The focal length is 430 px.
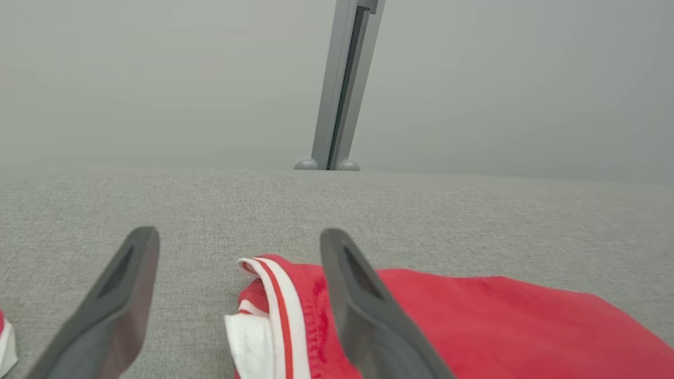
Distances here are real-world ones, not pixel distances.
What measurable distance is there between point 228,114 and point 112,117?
177mm

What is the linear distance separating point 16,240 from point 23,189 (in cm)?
8.8

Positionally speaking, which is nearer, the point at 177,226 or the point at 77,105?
the point at 177,226

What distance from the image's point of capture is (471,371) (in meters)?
0.189

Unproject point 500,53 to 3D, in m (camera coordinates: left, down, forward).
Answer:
(-0.242, -0.205, 0.703)

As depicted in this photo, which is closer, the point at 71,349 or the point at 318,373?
the point at 71,349

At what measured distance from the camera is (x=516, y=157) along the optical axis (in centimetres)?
80.9

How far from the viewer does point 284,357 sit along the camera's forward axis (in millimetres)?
170

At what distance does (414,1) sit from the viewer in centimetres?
63.7

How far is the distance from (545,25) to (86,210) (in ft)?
2.239

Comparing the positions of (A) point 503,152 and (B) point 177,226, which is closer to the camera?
(B) point 177,226

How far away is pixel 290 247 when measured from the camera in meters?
0.290

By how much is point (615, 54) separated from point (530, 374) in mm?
711

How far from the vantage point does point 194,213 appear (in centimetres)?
31.1

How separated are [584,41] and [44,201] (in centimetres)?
76.7

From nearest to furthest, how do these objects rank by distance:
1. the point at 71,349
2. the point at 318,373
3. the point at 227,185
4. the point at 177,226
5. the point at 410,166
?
the point at 71,349
the point at 318,373
the point at 177,226
the point at 227,185
the point at 410,166

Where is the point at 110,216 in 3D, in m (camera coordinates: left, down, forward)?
(0.166, 0.020, 0.289)

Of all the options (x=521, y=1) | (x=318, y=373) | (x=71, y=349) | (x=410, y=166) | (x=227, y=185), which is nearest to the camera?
(x=71, y=349)

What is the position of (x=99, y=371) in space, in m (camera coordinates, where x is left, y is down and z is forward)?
(0.039, 0.030, 0.063)

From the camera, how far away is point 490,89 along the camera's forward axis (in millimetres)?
730

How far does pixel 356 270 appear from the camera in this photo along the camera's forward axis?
9.4cm

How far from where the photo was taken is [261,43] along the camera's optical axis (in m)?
0.606

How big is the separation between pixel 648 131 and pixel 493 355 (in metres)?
0.803
